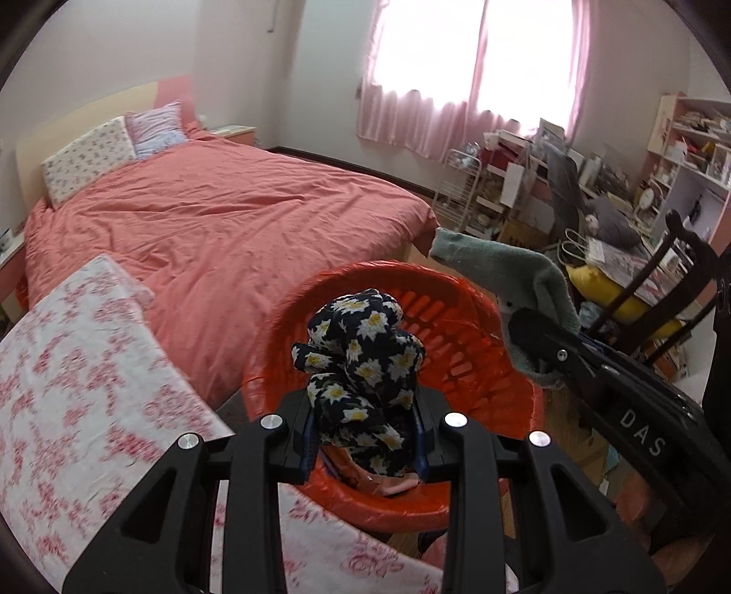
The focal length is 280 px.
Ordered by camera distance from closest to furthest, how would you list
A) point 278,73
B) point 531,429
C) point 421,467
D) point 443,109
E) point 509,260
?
point 421,467 < point 509,260 < point 531,429 < point 443,109 < point 278,73

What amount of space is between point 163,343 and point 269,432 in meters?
0.533

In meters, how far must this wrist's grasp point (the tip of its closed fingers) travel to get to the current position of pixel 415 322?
0.256

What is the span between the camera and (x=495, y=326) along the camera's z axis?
0.979ft

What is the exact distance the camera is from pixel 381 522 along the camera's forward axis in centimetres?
14.3

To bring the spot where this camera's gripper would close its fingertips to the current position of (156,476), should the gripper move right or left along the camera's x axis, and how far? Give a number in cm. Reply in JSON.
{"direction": "left", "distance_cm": 5.2}

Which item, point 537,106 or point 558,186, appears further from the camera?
point 537,106

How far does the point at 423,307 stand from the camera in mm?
359

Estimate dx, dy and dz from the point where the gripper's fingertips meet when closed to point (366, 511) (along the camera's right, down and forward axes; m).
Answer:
(0.002, 0.106, 0.017)

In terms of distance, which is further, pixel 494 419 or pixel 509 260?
pixel 494 419

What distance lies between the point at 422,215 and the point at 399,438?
1114 millimetres

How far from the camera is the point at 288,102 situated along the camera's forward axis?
2401 millimetres

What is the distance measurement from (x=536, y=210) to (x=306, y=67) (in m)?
2.501

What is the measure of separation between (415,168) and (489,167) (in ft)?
2.772

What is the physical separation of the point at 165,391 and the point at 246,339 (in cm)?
36.5

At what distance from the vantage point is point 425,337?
0.378 meters

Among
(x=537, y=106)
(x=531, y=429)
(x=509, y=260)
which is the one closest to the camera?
(x=509, y=260)

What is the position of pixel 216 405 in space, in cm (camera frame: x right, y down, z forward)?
(-27.5, 20.1, 44.9)

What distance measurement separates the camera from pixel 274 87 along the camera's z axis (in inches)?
88.85

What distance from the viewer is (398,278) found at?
336 mm

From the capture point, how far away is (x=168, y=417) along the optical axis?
159 mm

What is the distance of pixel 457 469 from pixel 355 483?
33.8 centimetres

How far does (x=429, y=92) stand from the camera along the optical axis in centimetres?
177.0

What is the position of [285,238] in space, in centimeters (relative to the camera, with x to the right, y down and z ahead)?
(-21.9, -16.6, 75.4)

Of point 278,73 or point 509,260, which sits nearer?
point 509,260

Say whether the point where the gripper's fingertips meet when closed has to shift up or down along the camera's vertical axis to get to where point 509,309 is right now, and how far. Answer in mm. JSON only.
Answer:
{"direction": "up", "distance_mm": 29}

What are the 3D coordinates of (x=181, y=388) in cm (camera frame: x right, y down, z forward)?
(-14.2, 7.0, 17.8)
